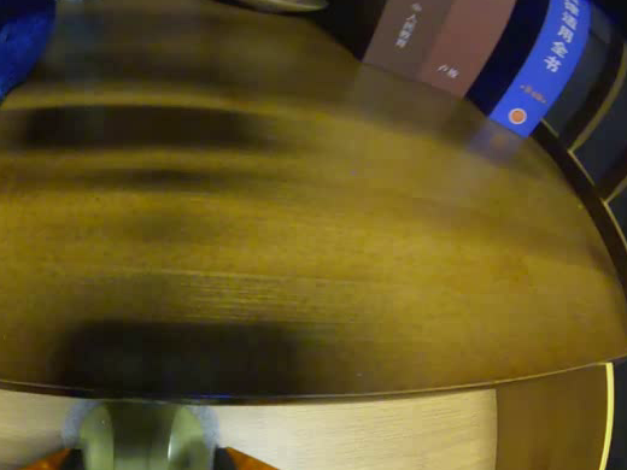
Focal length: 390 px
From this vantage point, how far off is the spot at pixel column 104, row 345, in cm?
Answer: ~7.0 centimetres
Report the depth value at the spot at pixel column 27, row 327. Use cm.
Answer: ~6.5 centimetres
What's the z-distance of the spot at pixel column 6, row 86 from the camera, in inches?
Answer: ~4.2 inches
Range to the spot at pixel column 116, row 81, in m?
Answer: ~0.127 metres
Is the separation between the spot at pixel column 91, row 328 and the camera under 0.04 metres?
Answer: no
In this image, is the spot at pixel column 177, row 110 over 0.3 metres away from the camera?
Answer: no
